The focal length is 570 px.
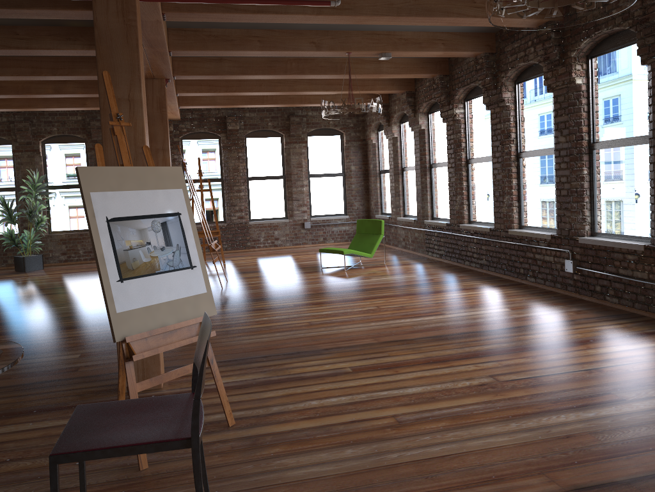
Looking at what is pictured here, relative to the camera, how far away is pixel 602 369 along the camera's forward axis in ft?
13.2

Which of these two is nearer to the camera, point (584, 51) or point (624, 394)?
point (624, 394)

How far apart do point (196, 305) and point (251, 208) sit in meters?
10.3

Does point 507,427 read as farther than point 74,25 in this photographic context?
No

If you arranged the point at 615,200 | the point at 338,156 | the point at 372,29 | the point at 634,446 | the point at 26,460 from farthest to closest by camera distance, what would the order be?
the point at 338,156 > the point at 372,29 > the point at 615,200 > the point at 26,460 > the point at 634,446

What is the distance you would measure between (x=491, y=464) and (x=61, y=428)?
2.53 m

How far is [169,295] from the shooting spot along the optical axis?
3244mm

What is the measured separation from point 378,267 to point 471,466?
688cm

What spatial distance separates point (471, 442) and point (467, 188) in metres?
6.62

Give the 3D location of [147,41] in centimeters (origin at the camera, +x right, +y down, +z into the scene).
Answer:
(-197, -195, 620)

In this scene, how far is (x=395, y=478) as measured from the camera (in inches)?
105

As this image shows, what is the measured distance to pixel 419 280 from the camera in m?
8.08

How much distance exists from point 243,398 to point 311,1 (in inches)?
134

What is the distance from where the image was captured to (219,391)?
3.37m

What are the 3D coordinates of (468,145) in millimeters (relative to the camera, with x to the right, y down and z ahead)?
(2282, -1196, 9168)

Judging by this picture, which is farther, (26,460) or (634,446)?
(26,460)

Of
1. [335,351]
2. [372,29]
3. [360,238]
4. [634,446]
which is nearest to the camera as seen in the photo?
[634,446]

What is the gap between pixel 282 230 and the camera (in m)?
13.6

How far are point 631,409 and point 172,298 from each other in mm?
2756

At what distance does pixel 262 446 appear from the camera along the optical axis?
3080mm

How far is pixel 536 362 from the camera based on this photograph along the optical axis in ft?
14.0

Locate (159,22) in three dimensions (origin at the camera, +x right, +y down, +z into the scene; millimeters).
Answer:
(-1647, -1929, 5557)

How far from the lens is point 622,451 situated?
9.26 ft
